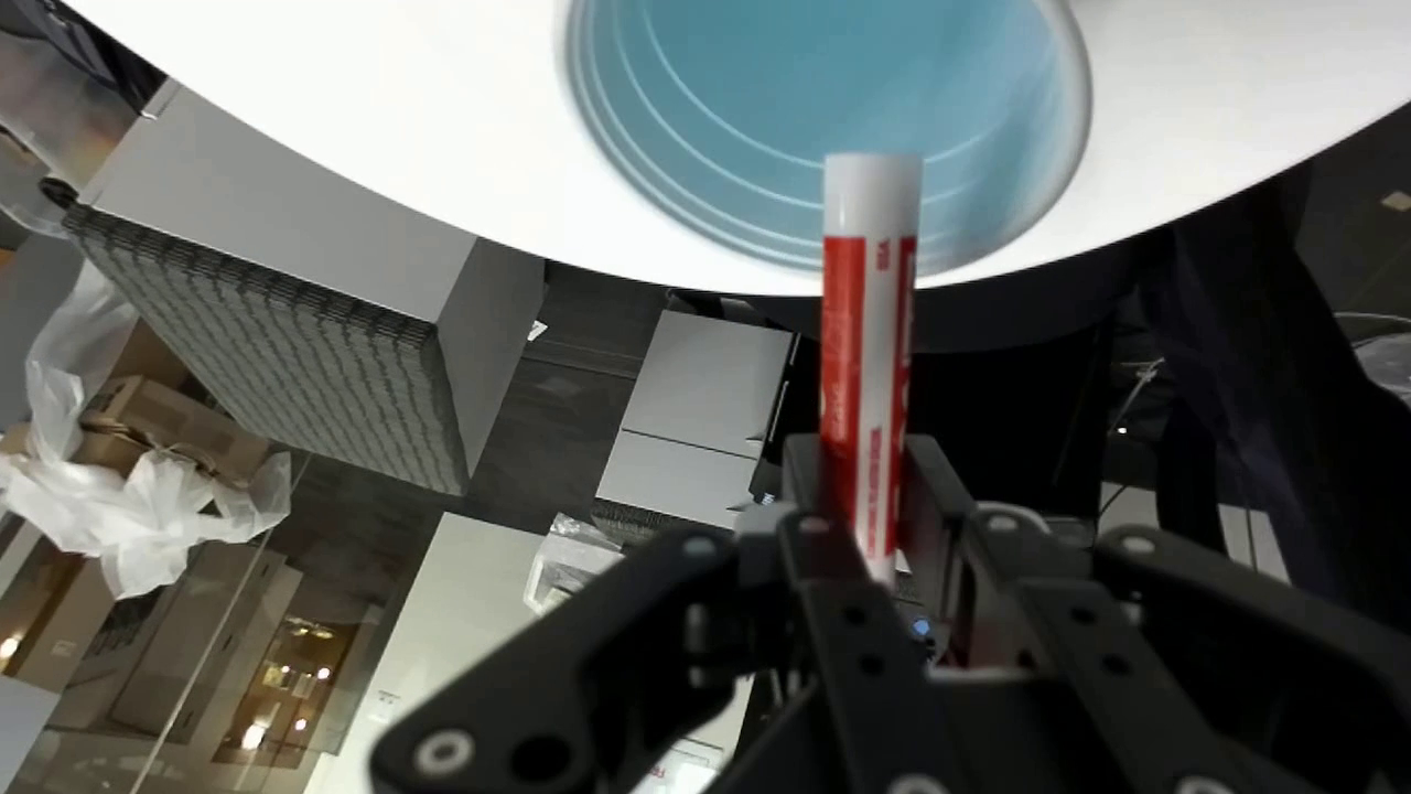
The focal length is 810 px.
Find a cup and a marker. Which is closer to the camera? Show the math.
Cup: at (794, 78), depth ~ 18.2 cm
Marker: at (868, 321), depth ~ 14.7 cm
Comparison: 14.7 < 18.2
Closer: marker
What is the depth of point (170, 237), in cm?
104.4
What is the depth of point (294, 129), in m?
0.408
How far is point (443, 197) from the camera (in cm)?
42.6
